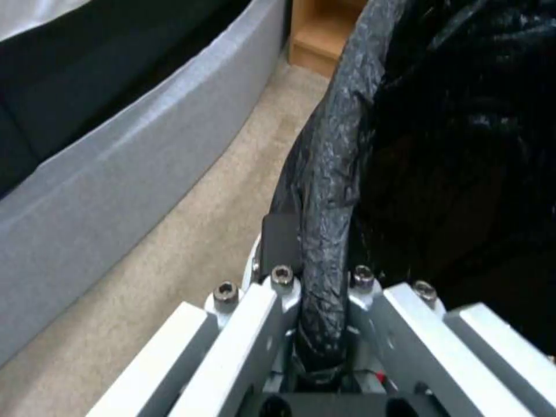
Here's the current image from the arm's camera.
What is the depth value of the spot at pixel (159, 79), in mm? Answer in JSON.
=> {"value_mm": 506}
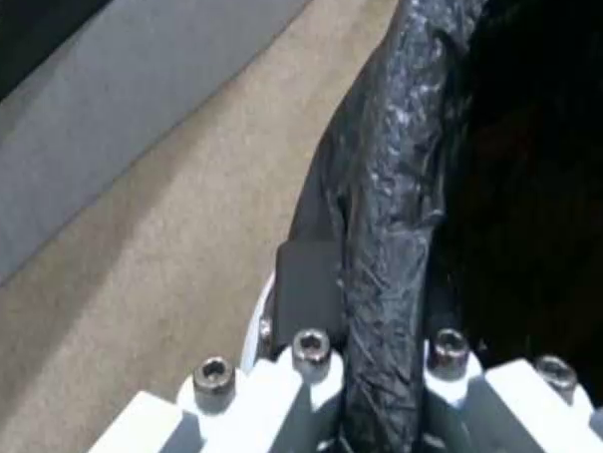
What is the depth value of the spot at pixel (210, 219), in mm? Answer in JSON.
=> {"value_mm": 616}
